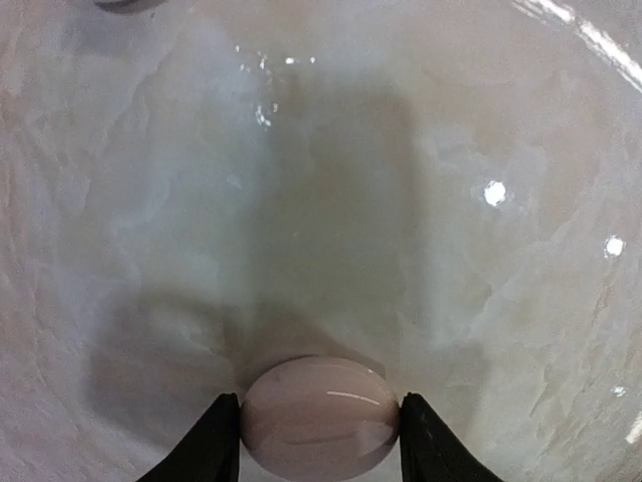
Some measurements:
depth of point 427,65: 7.6 cm
point 170,134 camera depth: 7.8 cm
nearest to cam (point 57,386|point 367,81): Point 367,81
point 594,117 camera range: 8.1 cm
depth separation point 389,33 to point 581,338: 3.1 cm
